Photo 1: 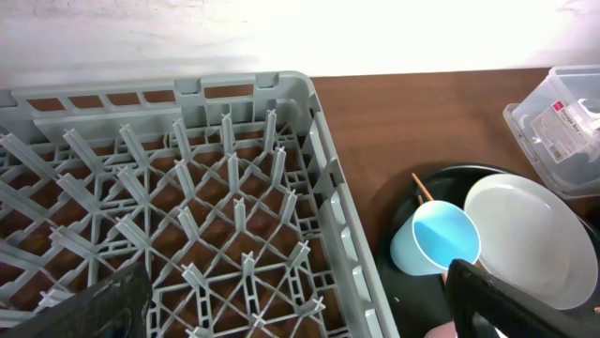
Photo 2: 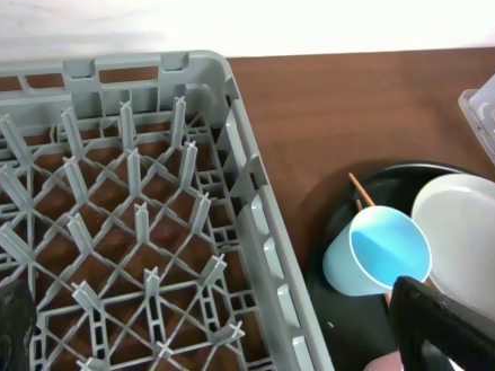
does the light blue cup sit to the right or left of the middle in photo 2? right
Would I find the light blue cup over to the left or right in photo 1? right
